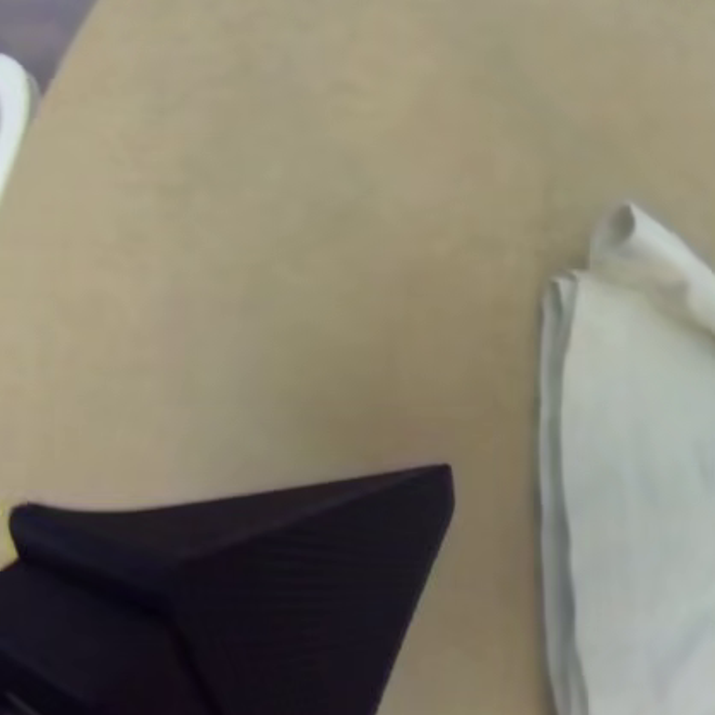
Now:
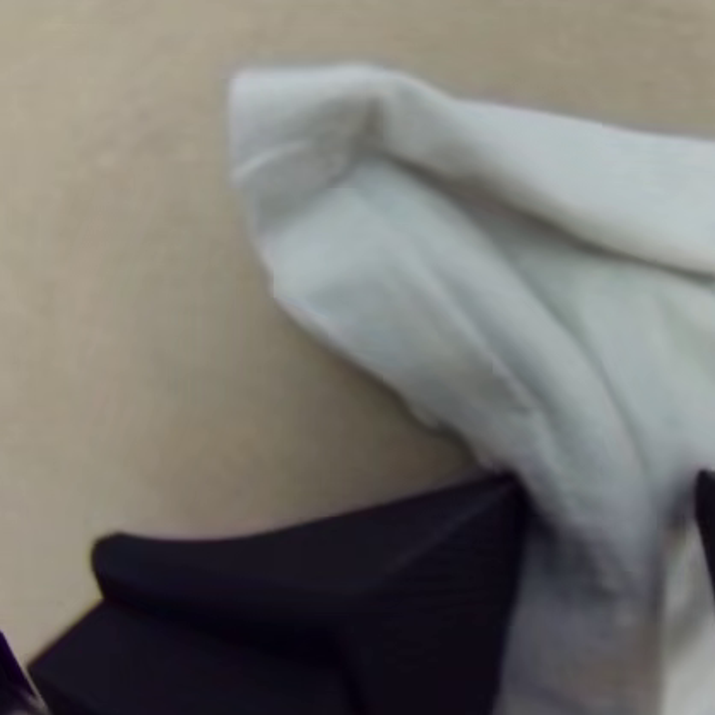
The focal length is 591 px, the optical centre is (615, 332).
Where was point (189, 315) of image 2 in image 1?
[502, 360]
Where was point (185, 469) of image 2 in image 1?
[489, 462]
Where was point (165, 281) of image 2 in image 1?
[484, 334]
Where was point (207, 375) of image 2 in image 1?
[514, 402]
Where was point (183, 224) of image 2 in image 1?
[499, 297]
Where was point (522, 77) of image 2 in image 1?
[714, 237]
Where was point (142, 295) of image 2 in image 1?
[466, 340]
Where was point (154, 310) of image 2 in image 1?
[475, 352]
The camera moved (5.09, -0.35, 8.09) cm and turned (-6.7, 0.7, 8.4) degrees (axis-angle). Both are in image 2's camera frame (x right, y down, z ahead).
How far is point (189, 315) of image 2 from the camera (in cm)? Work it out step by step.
In image 1: (502, 360)
Lens distortion: too large to triangulate
Estimated depth ≈ 9.8 cm
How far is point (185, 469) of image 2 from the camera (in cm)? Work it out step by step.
In image 1: (489, 462)
Lens distortion: too large to triangulate
Estimated depth ≈ 9.3 cm
